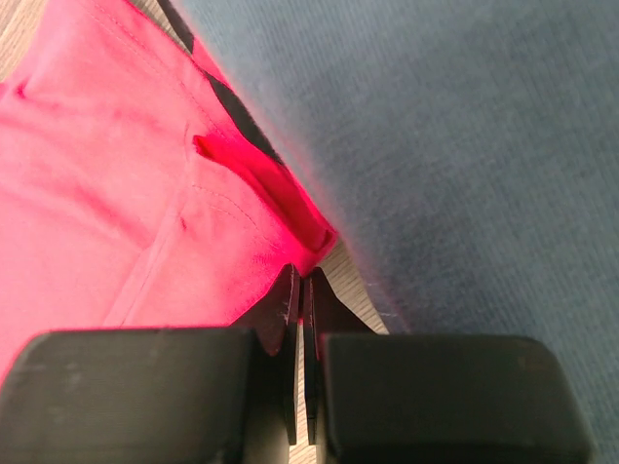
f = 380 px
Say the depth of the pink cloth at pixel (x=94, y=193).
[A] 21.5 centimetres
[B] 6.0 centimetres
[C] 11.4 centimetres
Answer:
[A]
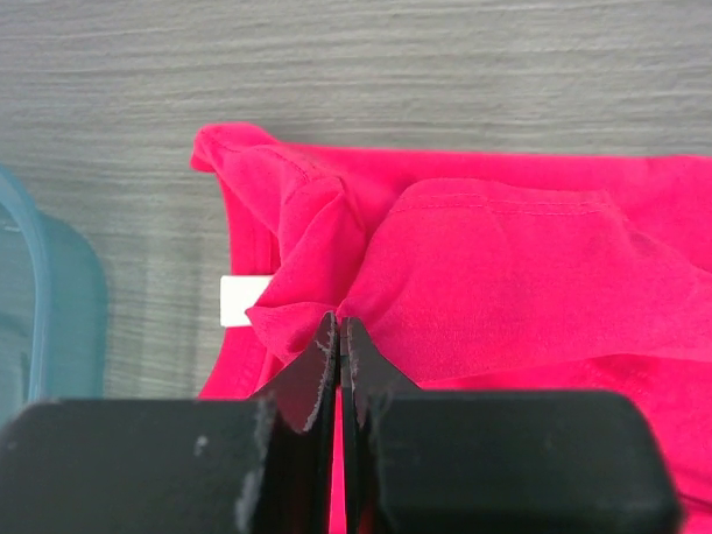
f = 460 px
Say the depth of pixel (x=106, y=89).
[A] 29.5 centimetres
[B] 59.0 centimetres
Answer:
[A]
